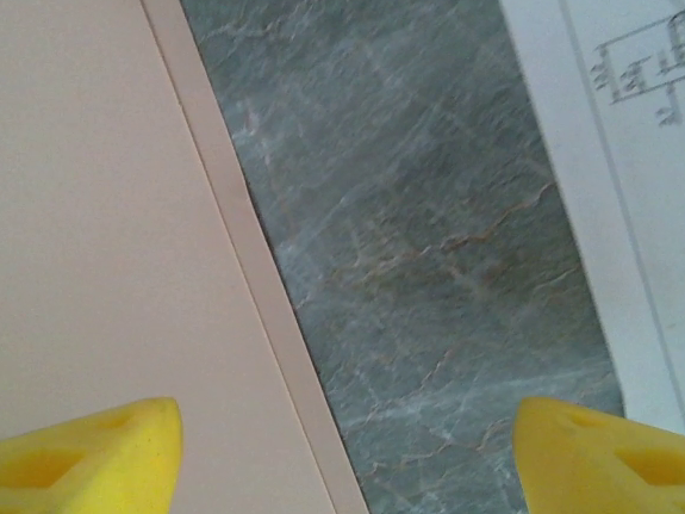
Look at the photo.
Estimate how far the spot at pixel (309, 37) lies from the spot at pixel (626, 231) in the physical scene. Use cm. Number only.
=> 9.0
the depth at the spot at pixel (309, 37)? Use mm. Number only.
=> 117
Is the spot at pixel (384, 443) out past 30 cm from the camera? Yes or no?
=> No
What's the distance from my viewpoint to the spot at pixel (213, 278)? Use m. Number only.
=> 0.144
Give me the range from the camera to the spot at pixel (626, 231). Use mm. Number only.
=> 106
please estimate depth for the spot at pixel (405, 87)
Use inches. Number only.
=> 4.5
